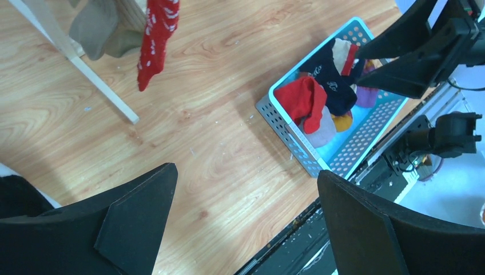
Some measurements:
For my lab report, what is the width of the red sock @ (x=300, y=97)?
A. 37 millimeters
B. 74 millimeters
B
